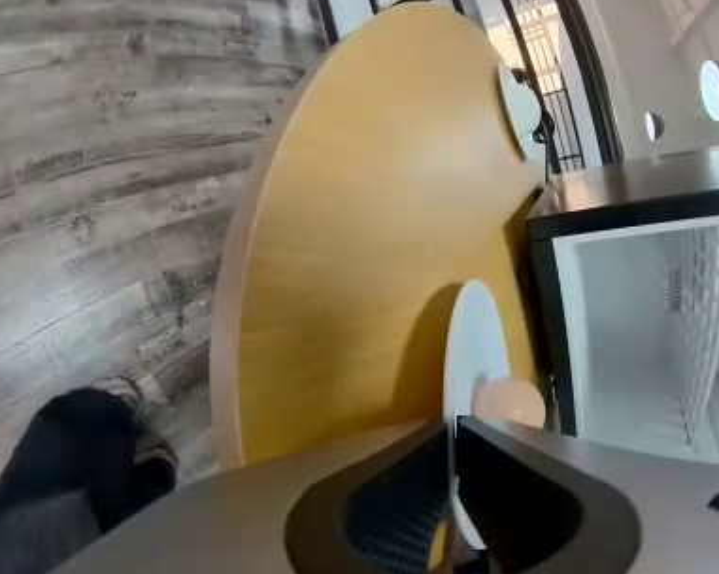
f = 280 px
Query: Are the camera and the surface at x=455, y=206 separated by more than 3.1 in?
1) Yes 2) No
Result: 1)
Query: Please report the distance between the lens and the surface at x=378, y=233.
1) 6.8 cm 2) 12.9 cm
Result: 2)
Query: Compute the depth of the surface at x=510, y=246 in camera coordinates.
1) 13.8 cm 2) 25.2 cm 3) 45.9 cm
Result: 2)
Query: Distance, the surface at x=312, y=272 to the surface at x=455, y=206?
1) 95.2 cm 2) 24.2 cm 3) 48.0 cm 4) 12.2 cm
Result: 4)
